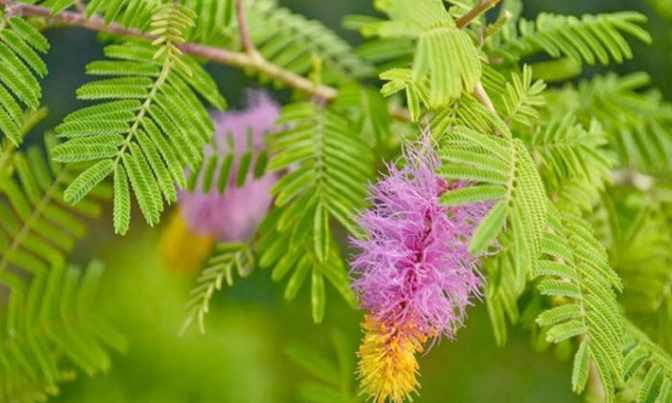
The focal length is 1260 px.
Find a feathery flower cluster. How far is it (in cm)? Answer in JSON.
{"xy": [411, 272], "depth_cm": 28.7}
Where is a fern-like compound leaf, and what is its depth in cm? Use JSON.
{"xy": [141, 120], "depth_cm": 30.8}
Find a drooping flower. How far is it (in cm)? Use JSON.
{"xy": [228, 204], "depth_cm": 44.5}
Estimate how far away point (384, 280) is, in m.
0.285
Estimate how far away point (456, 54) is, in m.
0.272
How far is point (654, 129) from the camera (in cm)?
42.1
